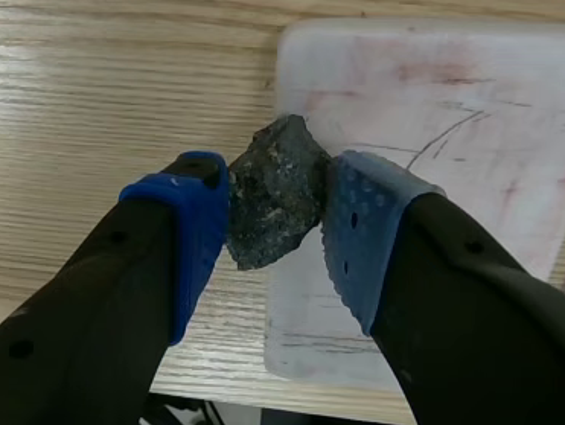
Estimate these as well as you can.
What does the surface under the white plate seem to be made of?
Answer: Light-coloured wood
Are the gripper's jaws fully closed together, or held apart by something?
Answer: Held apart, partly open around a rock
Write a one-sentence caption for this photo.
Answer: A gripper with blue fingertips holds a rough dark rock beside a scuffed white plate on a table.
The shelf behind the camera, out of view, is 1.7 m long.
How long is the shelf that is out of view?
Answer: 1.7 m
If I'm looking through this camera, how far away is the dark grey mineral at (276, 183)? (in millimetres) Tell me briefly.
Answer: Close to 133 millimeters.
